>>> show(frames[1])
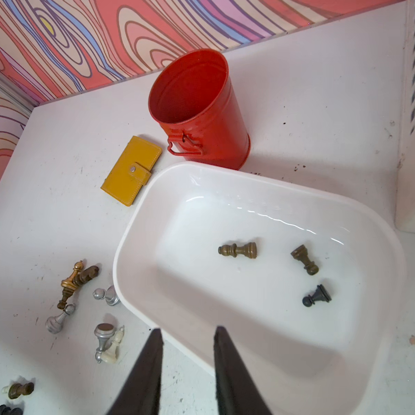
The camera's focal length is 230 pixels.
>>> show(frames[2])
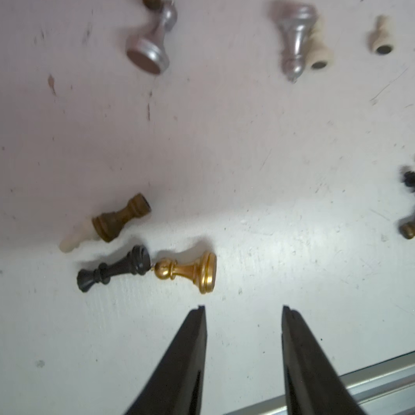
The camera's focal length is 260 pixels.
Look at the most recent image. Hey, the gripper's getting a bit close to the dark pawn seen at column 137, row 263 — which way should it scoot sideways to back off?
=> Right.
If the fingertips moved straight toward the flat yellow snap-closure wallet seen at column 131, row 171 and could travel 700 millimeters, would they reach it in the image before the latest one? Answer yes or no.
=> Yes.
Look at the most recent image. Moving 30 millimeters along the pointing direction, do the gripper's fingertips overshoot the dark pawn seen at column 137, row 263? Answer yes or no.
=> No.
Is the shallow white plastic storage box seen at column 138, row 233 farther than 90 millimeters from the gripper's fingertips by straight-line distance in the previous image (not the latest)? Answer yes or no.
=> Yes.
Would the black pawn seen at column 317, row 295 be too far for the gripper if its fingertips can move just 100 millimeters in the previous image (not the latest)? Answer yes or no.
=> Yes.
